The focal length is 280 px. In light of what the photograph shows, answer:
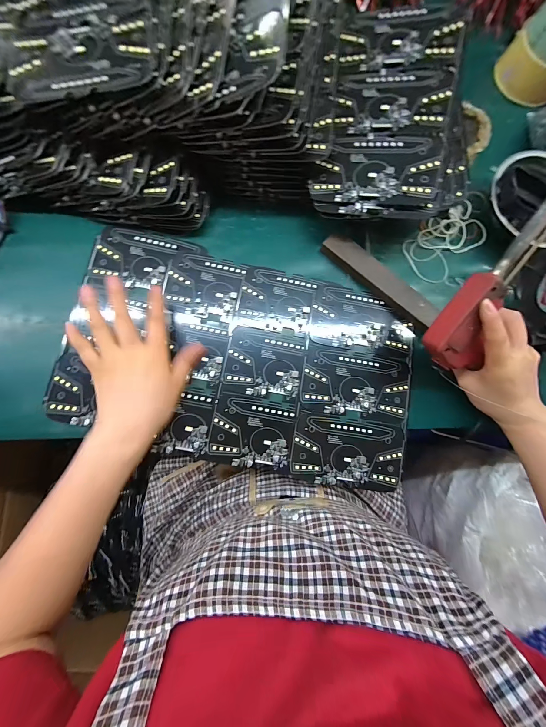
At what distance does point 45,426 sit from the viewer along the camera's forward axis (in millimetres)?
304

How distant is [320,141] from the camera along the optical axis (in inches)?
11.54

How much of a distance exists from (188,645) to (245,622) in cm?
3.5

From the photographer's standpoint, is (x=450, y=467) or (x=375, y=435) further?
(x=450, y=467)

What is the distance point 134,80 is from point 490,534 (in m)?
0.95

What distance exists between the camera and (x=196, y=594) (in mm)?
191

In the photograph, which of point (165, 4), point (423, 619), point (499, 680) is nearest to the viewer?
point (499, 680)

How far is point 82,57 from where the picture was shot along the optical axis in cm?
25.3

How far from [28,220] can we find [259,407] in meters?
0.35

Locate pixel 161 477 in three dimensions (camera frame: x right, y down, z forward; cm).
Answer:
(-17.1, 17.6, 43.1)

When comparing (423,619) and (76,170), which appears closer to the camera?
(423,619)

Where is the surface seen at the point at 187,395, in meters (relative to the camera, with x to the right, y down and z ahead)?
(-0.097, 0.036, 0.317)

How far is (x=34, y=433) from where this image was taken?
0.996 feet

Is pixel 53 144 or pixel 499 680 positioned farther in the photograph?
pixel 53 144

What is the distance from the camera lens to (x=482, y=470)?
0.65 metres

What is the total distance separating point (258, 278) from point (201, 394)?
0.16 metres

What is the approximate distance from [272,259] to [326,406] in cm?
19.3

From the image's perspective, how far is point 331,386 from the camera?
331 millimetres

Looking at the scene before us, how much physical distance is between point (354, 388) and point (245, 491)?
18.7cm

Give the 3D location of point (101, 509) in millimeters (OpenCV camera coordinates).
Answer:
(-159, 135, 259)

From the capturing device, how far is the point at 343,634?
0.570ft

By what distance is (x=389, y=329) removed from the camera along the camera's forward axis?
349 mm

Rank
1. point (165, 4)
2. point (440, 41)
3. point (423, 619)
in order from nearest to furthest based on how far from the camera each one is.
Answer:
point (423, 619)
point (165, 4)
point (440, 41)
